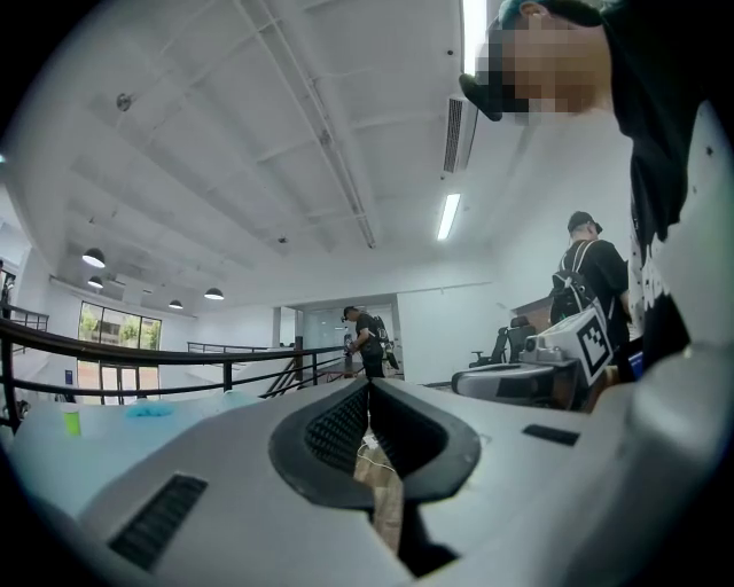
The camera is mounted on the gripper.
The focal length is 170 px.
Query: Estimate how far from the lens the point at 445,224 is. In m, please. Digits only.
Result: 2.733
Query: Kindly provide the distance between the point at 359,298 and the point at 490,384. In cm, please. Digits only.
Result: 441.0
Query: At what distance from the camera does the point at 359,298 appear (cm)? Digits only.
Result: 453.7
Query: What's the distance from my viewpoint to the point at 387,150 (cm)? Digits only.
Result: 210.8
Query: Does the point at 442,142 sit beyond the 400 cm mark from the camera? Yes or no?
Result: no
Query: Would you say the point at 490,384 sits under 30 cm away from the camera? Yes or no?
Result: yes
